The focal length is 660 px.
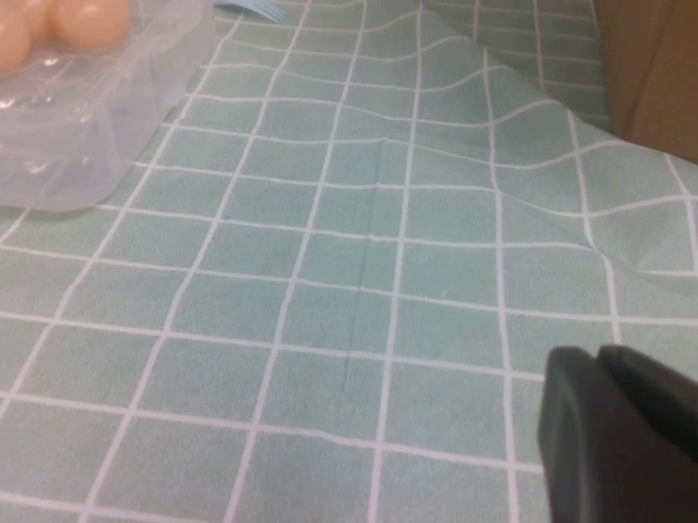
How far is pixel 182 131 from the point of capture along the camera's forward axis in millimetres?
382

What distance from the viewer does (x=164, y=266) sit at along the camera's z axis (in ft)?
0.99

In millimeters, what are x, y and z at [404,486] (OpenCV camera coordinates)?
(22, 75, 226)

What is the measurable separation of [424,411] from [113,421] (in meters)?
0.12

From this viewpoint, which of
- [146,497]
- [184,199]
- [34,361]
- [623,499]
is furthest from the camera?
[184,199]

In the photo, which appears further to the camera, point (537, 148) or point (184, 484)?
point (537, 148)

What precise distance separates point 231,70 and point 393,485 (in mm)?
304

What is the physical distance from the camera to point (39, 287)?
0.29m

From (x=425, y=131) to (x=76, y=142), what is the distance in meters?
0.19

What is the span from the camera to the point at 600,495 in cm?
6.4

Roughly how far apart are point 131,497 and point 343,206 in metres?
0.17

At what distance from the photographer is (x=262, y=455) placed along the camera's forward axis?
23.3 centimetres

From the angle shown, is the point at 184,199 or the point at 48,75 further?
the point at 48,75

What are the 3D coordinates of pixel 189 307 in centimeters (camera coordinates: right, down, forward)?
(-6.5, 1.7, 28.5)

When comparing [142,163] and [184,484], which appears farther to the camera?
[142,163]

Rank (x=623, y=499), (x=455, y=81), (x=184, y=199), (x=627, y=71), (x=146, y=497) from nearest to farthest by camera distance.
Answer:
1. (x=623, y=499)
2. (x=146, y=497)
3. (x=184, y=199)
4. (x=627, y=71)
5. (x=455, y=81)

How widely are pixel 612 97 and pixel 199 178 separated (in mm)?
257

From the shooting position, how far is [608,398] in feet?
0.30

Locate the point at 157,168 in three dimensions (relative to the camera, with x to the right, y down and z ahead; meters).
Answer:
(-0.098, -0.054, 0.356)

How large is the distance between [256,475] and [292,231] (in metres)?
0.13

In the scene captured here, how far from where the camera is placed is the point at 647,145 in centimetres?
36.7

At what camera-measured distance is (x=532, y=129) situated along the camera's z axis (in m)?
0.38

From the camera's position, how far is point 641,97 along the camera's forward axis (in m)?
0.35
